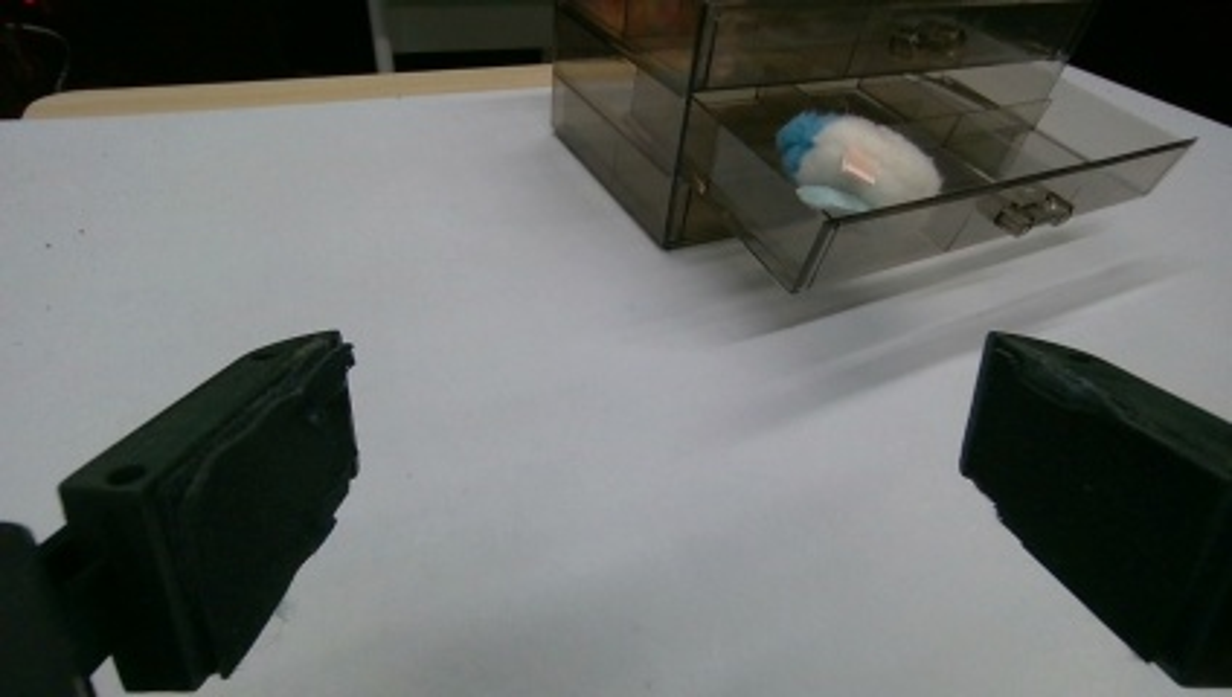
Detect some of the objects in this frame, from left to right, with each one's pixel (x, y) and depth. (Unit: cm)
1. transparent plastic drawer organizer: [681, 108]; 24.3 cm
2. blue white plush toy: [846, 164]; 20.1 cm

